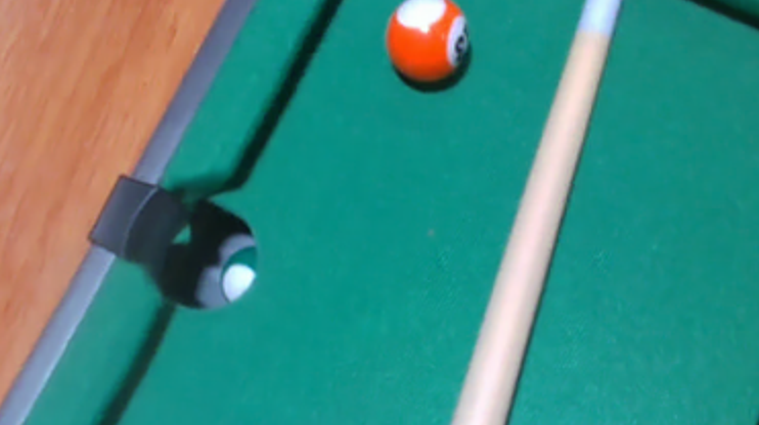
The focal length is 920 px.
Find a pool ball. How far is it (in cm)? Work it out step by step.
Pixel: (430, 25)
Edge pixels: (387, 38), (467, 38)
Size in pixels = 467 − 387 = 80 px
Real size ≈ 2.4 cm
Depth = focal length × real size / size in pixels = 920 × 2.4 / 80 = 27.6 cm
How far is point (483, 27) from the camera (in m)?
0.304
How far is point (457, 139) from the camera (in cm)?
29.9
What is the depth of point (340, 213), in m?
0.297
